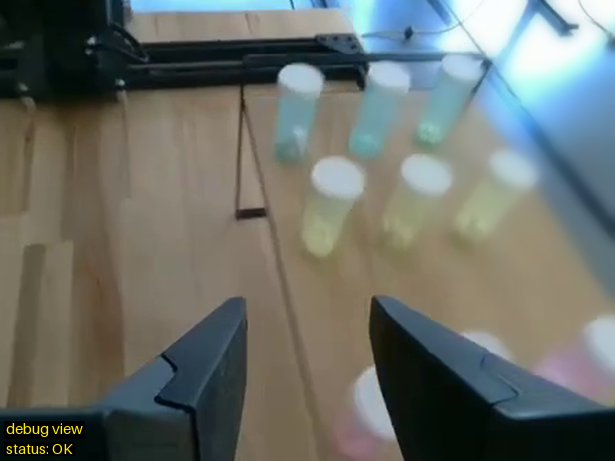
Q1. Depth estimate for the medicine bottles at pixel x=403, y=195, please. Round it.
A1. 24 centimetres

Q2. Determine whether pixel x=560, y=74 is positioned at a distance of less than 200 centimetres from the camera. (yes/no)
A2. no

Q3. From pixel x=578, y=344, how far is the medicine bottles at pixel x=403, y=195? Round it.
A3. 10 centimetres

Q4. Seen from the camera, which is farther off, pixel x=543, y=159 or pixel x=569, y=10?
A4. pixel x=569, y=10

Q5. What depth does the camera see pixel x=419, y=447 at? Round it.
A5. 8 centimetres

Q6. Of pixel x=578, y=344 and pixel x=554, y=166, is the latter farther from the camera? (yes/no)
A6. yes

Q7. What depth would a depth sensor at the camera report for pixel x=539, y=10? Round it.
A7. 283 centimetres

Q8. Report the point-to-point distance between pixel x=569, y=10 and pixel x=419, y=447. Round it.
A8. 344 centimetres

